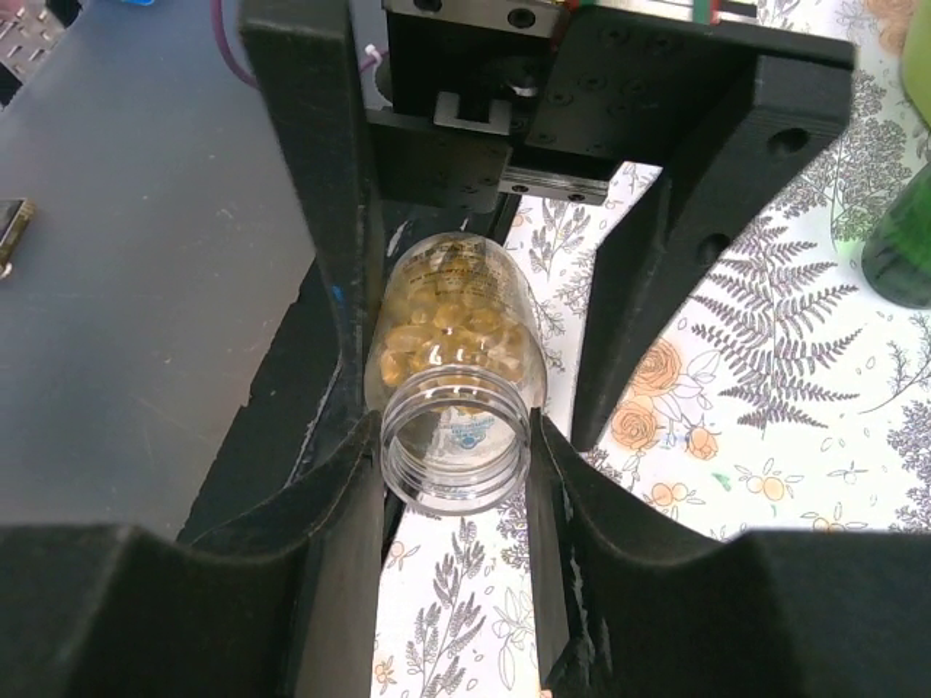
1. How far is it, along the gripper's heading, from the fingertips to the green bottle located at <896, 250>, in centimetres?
18 cm
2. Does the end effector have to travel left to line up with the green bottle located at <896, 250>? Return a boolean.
false
